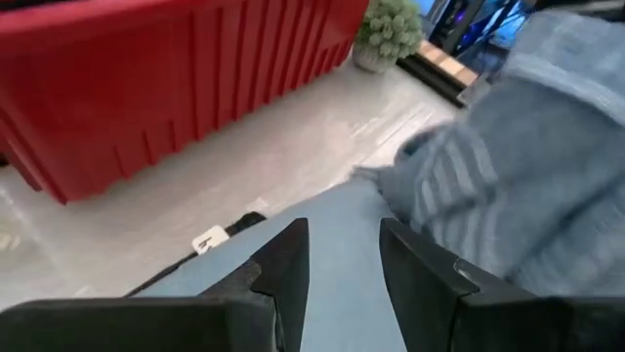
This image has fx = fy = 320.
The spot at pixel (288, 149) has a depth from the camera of 48.5cm.
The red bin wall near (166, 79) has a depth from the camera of 31.0cm.
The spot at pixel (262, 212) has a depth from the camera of 40.9cm.
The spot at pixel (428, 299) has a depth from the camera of 7.0cm.
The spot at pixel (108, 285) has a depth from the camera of 31.5cm.
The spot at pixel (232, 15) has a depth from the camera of 31.8cm.
